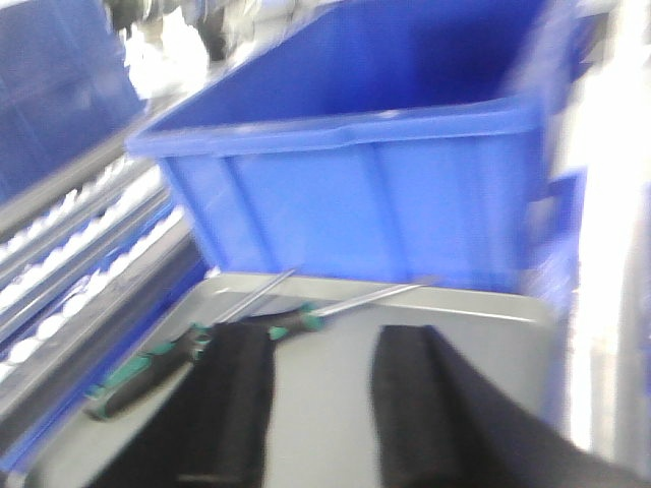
Give the depth of the spot at (56, 153) relative to the camera. [metres] Number only.
0.986
I want to know how far the spot at (490, 144) is from the camera. [metres] Number only.
0.322
Given the spot at (365, 214) and the spot at (306, 419), return the one closer to the camera.
spot at (306, 419)
What's the camera depth reading for the spot at (313, 262)? [metres] Number only.
0.472
How much is the distance from the spot at (420, 107) to the spot at (490, 144)? [metres] Number only.
0.513
Compute the norm of the vector from the spot at (56, 153) to the spot at (157, 349). [metres] Number only.
0.705
How far away from the viewer does the spot at (157, 349) sit? [metres] Number only.
0.445
Is the spot at (420, 107) out past 0.6 m from the camera? Answer yes or no.
Yes.
